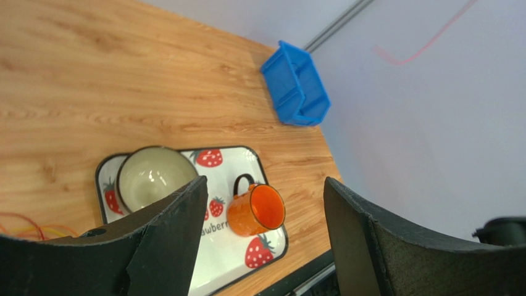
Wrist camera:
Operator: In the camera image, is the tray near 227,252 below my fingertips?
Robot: Yep
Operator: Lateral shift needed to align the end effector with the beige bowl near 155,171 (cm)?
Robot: 19.0 centimeters left
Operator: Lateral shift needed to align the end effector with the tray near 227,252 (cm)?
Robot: 7.6 centimeters left
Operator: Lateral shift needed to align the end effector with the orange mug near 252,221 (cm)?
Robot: 2.6 centimeters left
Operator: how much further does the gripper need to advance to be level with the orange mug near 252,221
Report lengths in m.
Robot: 0.127 meters
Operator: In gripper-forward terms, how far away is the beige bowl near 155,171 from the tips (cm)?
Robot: 17.9 centimeters
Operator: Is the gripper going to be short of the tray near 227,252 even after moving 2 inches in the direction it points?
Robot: Yep
